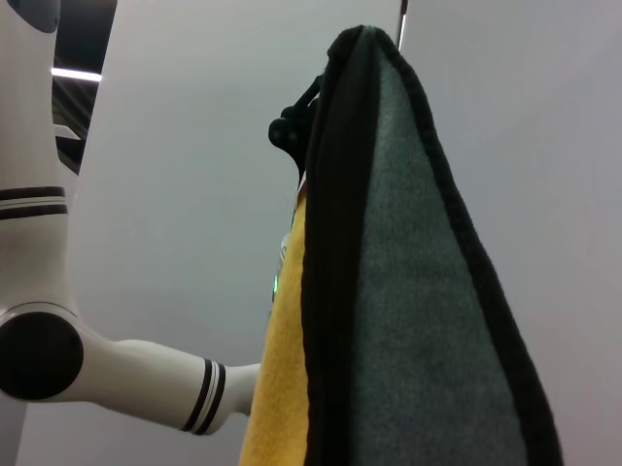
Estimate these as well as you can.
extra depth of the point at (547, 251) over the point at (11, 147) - 32 cm.
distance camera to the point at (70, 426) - 68 cm.
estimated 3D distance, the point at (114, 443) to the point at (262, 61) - 50 cm.
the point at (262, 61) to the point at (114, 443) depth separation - 11 cm.
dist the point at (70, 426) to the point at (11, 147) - 39 cm.
